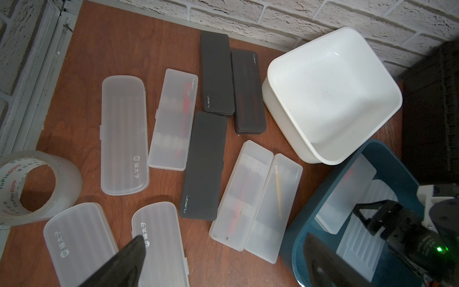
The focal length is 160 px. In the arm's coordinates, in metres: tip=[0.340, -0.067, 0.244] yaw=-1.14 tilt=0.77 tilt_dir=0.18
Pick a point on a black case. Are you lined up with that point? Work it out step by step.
Black case: pixel (204, 162)
Where the gripper would land if lowered vertically: (198, 208)
Gap right in the image ≈ 0.008 m
Gap up in the image ≈ 0.079 m
Image right, in the arm's axes = (cos(yaw), sin(yaw)) = (cos(-1.14), sin(-1.14)) = (0.418, -0.909)
Image up, in the arm's axes = (-sin(yaw), cos(yaw)) = (0.909, 0.418)
Move = gap right × image right + gap up × image up = 0.008 × (0.418, -0.909) + 0.079 × (0.909, 0.418) = (0.075, 0.026) m
New position = tip + move = (0.340, -0.067) + (0.075, 0.026) = (0.415, -0.041) m
Distance to move = √(0.075² + 0.026²) = 0.079 m
Lined up (within 0.02 m)? 0.079 ≥ 0.02, so no
